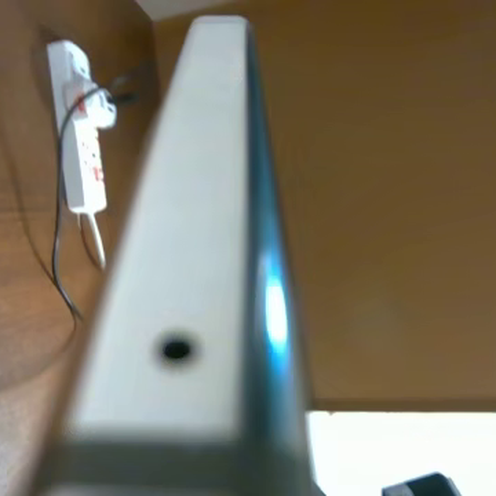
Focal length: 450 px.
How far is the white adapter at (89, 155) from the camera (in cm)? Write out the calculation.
Real span: about 28.2 cm
Edge pixels: (77, 47), (103, 266)
Apparent span = sqrt((103 - 77)^2 + (266 - 47)^2) = 221 px
Distance = focal length * real span / apparent span = 450 * 28.2 / 221 = 57.4 cm
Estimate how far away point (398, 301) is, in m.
0.836
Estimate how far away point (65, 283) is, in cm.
51.9
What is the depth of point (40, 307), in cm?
47.2
